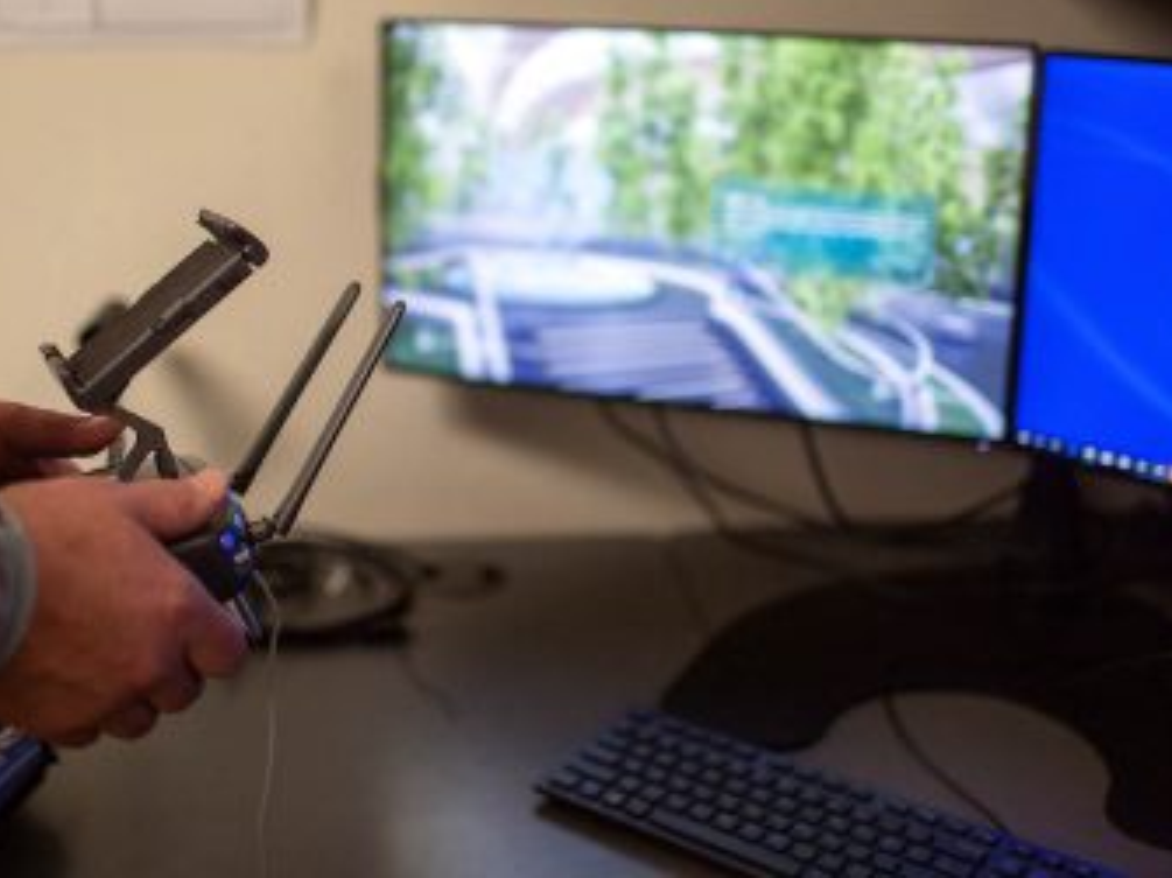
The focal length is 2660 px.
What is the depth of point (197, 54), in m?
1.944
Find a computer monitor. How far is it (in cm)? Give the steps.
Location: (711, 215)
Edge pixels: (383, 180), (1012, 250)
Apparent size = sqrt((1012 - 383)^2 + (250 - 180)^2) = 633 px
Physical size: about 44.5 cm
Distance from the camera = focal length * physical size / apparent size = 2660 * 44.5 / 633 = 187.0 cm
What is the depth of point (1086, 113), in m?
1.718
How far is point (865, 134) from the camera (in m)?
1.820
